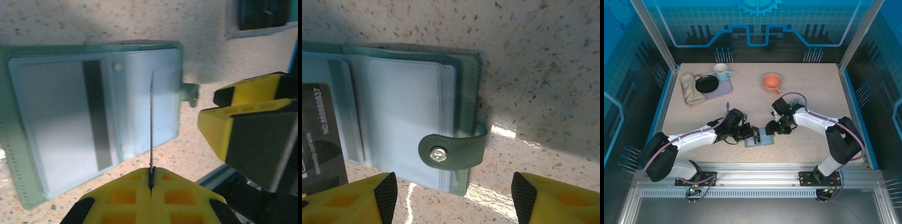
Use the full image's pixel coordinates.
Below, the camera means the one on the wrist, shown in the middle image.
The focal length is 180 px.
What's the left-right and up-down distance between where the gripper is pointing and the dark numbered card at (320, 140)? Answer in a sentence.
That's 7.7 centimetres left and 1.3 centimetres up.
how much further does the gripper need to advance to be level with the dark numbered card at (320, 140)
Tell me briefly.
1.8 centimetres.
